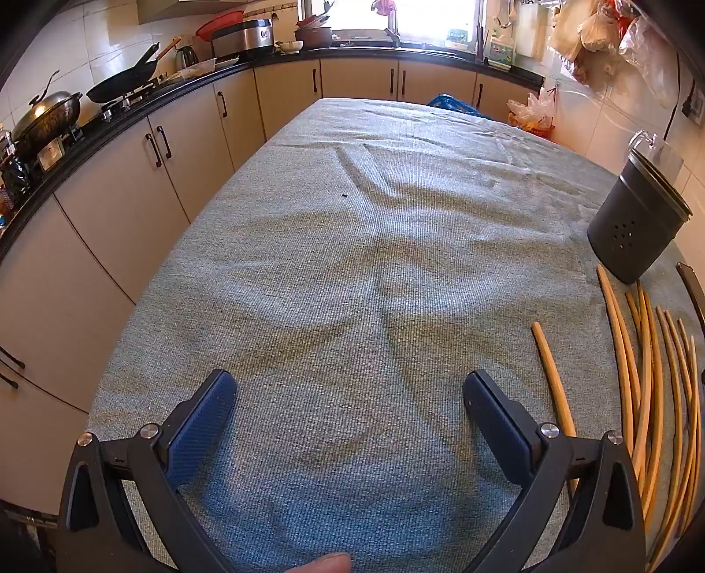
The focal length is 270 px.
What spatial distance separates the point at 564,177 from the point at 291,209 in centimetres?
34.5

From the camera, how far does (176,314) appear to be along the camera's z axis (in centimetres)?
13.0

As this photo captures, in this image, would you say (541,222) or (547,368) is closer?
(547,368)

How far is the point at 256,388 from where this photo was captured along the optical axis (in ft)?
0.357

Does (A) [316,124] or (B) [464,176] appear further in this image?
(A) [316,124]

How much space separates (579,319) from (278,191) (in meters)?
0.237

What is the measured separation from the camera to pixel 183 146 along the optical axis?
2.422ft

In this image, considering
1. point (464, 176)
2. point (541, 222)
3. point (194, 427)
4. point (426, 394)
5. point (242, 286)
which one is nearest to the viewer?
point (194, 427)

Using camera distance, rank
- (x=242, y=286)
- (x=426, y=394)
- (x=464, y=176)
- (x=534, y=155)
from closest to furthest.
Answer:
(x=426, y=394) < (x=242, y=286) < (x=464, y=176) < (x=534, y=155)

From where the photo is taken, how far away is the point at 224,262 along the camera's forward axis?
15.3cm

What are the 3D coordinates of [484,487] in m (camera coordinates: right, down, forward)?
(0.056, 0.081, 0.082)

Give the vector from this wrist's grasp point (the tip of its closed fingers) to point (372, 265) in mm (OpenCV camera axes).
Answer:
(13, -51, 21)

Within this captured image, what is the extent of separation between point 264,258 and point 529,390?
163 mm

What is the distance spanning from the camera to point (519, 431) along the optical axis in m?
0.064

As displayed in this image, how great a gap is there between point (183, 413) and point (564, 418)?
6.48 inches

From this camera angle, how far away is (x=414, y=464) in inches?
3.58

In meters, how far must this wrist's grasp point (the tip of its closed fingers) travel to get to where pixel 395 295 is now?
0.042

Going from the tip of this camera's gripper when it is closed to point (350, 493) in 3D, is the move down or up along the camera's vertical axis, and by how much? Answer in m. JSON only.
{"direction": "down", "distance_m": 0.042}

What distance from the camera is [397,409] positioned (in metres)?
0.105

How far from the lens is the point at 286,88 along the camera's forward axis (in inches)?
41.48

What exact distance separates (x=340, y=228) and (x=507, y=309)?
0.113 meters

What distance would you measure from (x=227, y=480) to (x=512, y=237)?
0.731 feet

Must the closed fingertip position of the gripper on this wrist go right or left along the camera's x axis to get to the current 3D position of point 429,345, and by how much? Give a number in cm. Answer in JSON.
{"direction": "right", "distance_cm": 3.8}

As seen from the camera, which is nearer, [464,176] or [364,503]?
[364,503]

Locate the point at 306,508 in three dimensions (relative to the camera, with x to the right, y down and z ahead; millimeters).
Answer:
(-17, 83, 80)

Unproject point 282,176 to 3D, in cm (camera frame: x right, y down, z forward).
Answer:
(-5.8, -10.1, 21.2)

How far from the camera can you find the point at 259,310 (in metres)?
0.133
